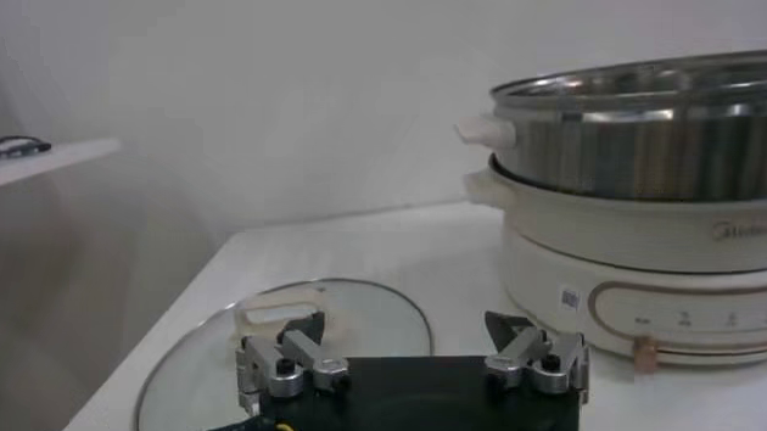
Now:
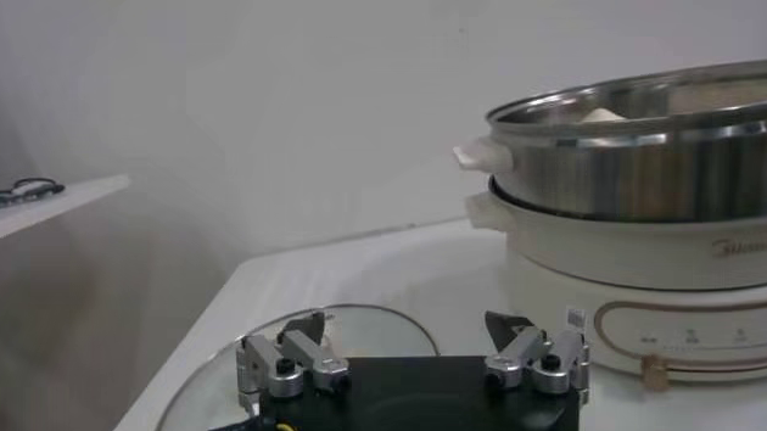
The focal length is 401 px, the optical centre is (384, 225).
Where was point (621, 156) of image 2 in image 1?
[626, 132]
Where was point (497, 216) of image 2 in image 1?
[496, 193]
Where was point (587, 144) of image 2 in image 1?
[592, 118]
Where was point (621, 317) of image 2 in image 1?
[616, 297]
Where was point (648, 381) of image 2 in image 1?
[638, 362]
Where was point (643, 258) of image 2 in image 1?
[642, 238]
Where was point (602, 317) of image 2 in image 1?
[596, 297]
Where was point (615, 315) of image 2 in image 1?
[609, 296]
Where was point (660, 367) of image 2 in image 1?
[651, 348]
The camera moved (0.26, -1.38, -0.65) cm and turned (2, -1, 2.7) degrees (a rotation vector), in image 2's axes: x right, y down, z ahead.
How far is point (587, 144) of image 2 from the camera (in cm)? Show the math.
Same point in image 1: (592, 118)
Lens distortion: small
With the camera's turn undone = (592, 118) rotated by (-2, 1, -2.7) degrees = (594, 122)
Parallax in y = 122 − 144 = -22 px
Pixels from centre = 122 − 225 = -103 px
Depth = (focal length × move down − pixels from centre × move ahead) / parallax = (401 × (-1.38) − (-103) × (-0.65)) / (-22) = (-553.38 − 66.95) / (-22) = -620.33 / (-22) = 28.2 cm
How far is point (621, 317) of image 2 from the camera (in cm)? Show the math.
Same point in image 1: (616, 297)
Lens distortion: small
With the camera's turn undone = (616, 297) rotated by (-2, 1, -2.7) degrees = (631, 301)
Parallax in y = 301 − 317 = -16 px
Pixels from centre = 301 − 225 = 76 px
Depth = (focal length × move down − pixels from centre × move ahead) / parallax = (401 × (-1.38) − 76 × (-0.65)) / (-16) = (-553.38 − (-49.4)) / (-16) = -503.98 / (-16) = 31.5 cm
